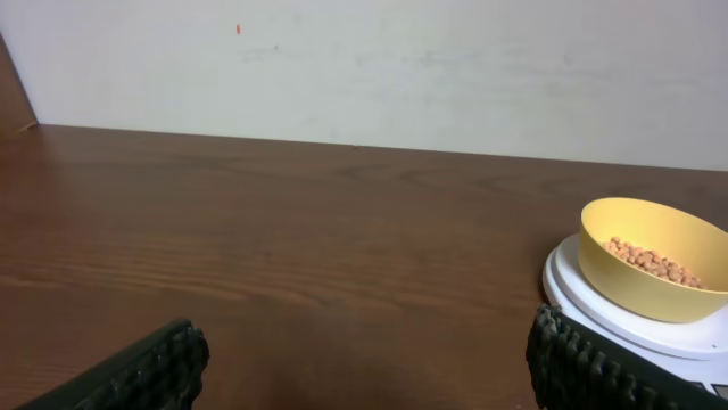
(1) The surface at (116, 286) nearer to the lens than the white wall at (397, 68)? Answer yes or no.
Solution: yes
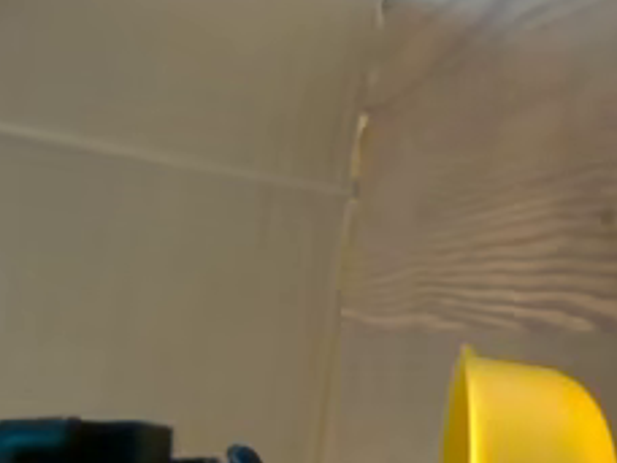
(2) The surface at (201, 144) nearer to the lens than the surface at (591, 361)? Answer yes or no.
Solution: no
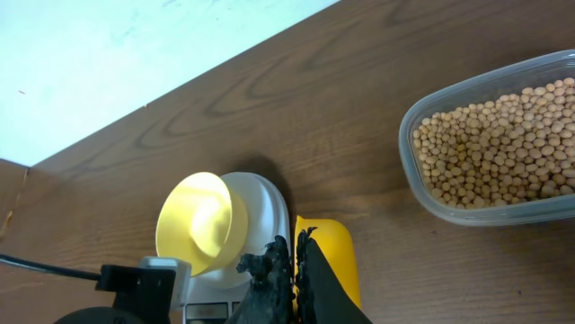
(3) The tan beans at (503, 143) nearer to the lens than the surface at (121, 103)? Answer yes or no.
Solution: yes
